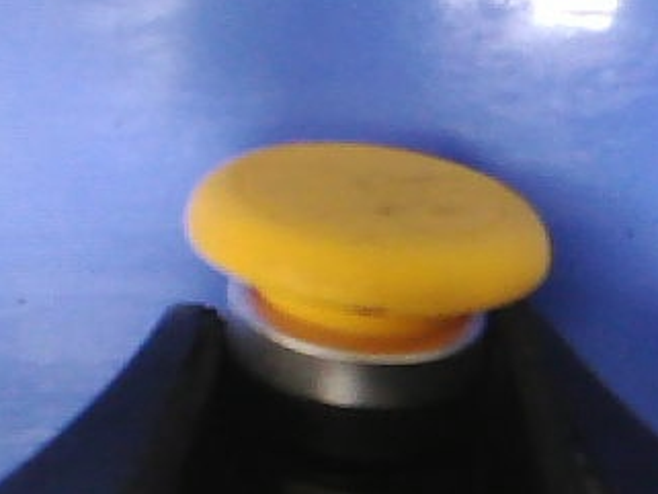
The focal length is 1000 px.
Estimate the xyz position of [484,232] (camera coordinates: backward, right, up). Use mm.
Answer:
(-111, 17, 2)

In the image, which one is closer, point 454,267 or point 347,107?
point 454,267

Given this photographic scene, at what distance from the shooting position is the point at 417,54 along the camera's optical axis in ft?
0.414

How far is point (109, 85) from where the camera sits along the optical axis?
0.129m

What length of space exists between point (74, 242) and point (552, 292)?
6.4 centimetres

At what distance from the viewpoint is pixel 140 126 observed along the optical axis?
131 mm

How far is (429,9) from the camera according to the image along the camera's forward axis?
4.90 inches

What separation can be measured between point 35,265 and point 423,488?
0.061 m

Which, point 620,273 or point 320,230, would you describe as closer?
point 320,230

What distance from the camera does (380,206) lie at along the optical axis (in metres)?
0.113

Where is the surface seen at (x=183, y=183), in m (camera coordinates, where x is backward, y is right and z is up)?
(-0.133, -0.019, 0.008)

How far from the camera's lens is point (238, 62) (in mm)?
128

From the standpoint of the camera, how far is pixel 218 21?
126 millimetres

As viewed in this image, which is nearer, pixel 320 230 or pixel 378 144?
pixel 320 230

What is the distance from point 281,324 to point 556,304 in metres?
0.045

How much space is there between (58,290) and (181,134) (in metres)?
0.028

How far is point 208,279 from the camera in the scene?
0.137 meters

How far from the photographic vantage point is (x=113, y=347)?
14.1 centimetres

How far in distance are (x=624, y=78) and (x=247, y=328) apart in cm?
5.8

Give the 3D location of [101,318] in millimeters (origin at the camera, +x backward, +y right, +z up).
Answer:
(-140, -31, -10)
